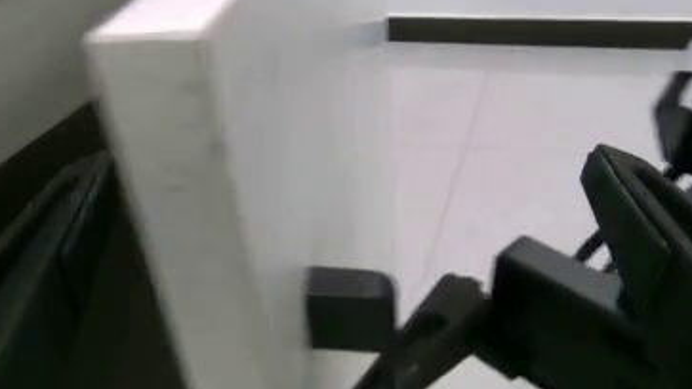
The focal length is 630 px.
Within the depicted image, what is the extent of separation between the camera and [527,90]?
1.505 meters

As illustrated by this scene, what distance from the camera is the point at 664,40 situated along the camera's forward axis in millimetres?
1627

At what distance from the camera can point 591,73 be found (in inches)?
62.29

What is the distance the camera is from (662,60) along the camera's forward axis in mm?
1637

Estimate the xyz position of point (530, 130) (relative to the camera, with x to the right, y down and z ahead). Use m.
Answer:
(0.388, -0.135, 1.355)

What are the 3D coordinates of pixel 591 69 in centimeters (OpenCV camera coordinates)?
(60.8, -31.1, 160.3)

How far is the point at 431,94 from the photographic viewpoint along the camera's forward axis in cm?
149.0

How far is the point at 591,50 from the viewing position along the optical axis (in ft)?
5.553

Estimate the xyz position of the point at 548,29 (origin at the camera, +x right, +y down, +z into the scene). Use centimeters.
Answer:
(52.4, -43.1, 167.9)

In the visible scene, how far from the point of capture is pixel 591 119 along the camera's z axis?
1.392 metres

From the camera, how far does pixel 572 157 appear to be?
1.260m

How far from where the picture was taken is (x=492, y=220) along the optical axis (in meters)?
1.096
